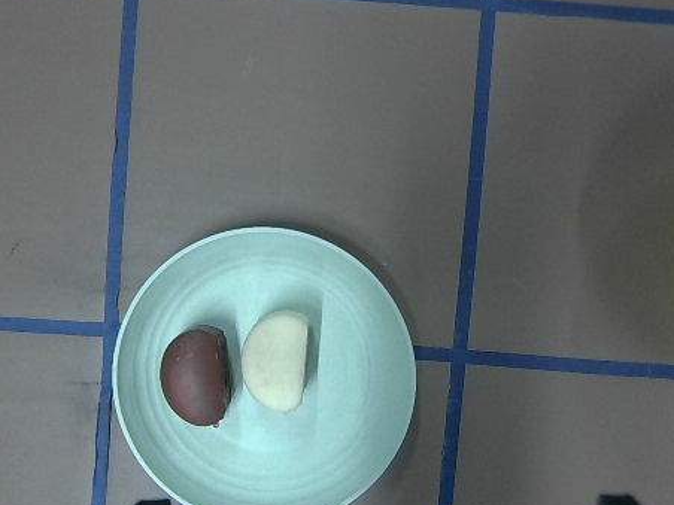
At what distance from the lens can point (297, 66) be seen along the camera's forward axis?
47.0cm

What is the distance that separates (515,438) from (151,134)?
327mm

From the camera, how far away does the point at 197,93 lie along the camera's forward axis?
471 mm

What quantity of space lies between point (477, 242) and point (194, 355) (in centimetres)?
20.4

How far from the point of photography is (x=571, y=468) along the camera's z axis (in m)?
0.480

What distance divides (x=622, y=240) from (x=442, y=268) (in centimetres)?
12.4

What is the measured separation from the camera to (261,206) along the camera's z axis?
47.4 cm

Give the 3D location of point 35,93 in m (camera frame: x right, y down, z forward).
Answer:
(-0.207, -0.109, 0.471)

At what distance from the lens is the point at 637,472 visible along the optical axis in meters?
0.480

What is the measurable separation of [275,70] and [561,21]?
0.196 metres

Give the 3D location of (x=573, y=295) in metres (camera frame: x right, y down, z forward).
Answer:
(0.162, 0.030, 0.475)

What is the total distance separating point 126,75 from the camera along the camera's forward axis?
1.545ft

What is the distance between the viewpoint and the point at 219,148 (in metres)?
0.473

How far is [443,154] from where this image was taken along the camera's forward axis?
472mm

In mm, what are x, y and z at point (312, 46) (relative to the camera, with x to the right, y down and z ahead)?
(-17, -140, 470)

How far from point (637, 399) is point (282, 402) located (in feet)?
0.807

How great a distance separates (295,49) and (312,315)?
0.181 metres

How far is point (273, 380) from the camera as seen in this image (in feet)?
1.421
